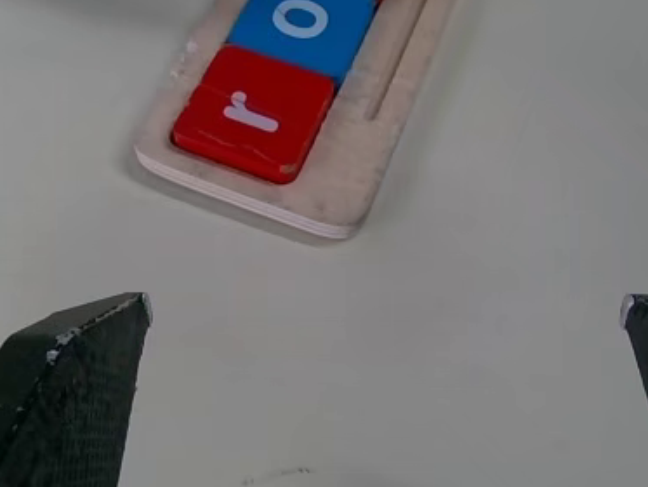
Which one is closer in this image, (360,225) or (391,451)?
(391,451)

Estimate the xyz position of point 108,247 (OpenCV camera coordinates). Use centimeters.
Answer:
(-4.7, 0.1, 15.0)

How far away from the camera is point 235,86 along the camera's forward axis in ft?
0.543

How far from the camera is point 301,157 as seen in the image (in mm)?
160

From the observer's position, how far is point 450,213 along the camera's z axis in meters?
0.165

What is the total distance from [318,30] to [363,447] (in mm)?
103

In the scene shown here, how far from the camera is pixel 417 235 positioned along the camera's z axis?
161 mm

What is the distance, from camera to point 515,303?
0.155 m

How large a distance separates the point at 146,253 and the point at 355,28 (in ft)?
0.257

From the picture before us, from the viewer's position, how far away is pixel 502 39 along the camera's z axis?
0.190 metres

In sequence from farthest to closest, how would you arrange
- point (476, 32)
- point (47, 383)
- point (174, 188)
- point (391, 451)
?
point (476, 32)
point (174, 188)
point (391, 451)
point (47, 383)

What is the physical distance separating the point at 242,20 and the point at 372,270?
73 mm

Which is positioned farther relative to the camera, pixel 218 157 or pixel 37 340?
pixel 218 157

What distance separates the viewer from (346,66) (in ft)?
0.565

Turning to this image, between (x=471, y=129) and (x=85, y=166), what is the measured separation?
9.5 centimetres

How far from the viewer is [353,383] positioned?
0.144 m

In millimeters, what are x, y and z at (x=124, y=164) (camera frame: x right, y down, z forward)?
(-46, -18, 160)
